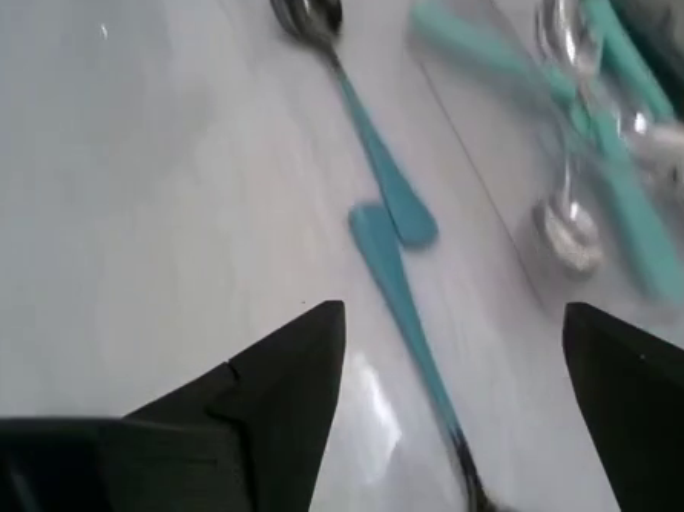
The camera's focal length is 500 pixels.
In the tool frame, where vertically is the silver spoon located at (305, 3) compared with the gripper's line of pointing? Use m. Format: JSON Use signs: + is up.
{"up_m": 0.083}

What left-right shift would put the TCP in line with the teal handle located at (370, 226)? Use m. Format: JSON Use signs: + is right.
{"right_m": -0.030}

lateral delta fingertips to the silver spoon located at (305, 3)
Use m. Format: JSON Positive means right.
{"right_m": -0.071}

